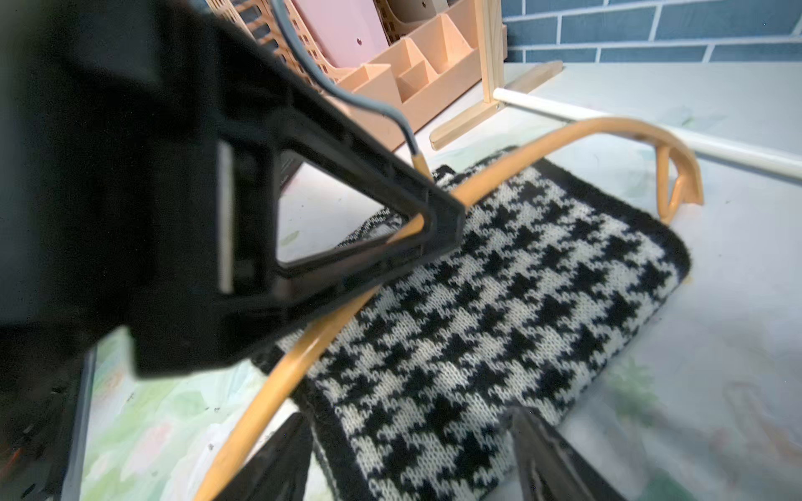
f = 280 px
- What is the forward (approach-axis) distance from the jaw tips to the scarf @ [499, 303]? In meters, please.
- 0.094 metres along the approach axis.
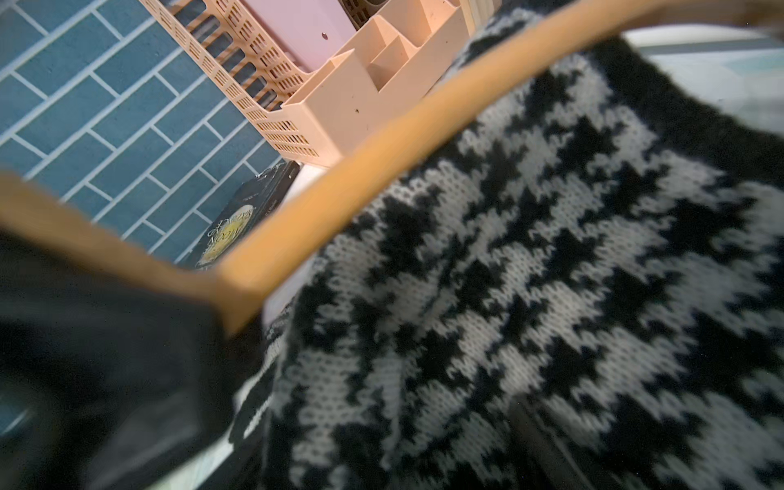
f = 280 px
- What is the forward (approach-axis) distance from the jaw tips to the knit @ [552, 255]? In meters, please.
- 0.018 metres along the approach axis.
